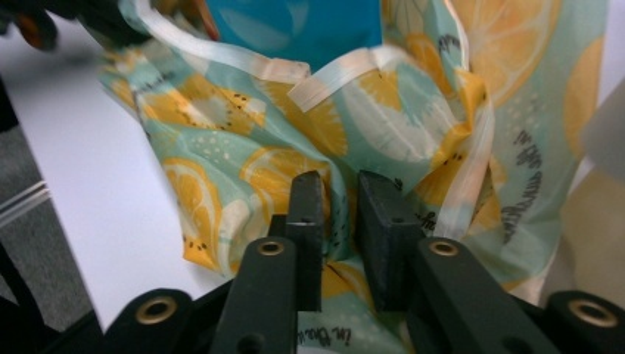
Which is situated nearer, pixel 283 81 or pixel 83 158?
pixel 283 81

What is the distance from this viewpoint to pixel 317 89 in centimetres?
9.3

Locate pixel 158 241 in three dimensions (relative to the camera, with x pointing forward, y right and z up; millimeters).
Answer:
(133, -64, -27)

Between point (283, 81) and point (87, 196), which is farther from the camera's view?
point (87, 196)

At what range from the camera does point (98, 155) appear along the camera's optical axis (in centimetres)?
16.3

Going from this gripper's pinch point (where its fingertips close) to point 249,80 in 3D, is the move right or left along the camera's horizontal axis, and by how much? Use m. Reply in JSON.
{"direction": "left", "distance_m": 0.033}

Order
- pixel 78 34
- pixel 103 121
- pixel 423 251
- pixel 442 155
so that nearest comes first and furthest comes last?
pixel 423 251 < pixel 442 155 < pixel 103 121 < pixel 78 34

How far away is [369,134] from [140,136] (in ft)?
0.423

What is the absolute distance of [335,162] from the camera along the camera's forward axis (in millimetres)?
103

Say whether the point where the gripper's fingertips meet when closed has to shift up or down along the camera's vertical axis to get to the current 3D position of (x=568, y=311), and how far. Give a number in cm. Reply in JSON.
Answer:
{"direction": "down", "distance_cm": 1.7}

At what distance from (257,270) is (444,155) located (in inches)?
2.33

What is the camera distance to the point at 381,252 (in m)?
0.078

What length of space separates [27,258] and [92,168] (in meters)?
1.029

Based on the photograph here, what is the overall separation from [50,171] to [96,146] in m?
0.024

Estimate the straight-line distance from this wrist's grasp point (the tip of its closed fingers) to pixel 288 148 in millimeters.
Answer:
24

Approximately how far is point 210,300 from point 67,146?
158 mm

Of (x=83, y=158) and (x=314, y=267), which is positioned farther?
(x=83, y=158)

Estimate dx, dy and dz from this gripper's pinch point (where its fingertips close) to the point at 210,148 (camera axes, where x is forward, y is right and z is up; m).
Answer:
(0.001, -0.045, 0.017)

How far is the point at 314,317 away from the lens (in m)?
0.085

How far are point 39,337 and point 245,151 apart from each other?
32.4 cm

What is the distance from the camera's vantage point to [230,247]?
94mm

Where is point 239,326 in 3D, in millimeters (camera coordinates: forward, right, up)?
(50, -11, -24)

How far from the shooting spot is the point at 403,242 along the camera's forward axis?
0.075 metres

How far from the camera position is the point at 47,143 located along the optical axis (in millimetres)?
172

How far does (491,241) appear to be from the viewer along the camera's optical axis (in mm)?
88

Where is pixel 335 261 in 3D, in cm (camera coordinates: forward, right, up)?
(9.6, 0.7, -2.5)

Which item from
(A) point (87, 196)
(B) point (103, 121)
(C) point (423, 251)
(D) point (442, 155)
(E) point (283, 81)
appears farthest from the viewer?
(B) point (103, 121)
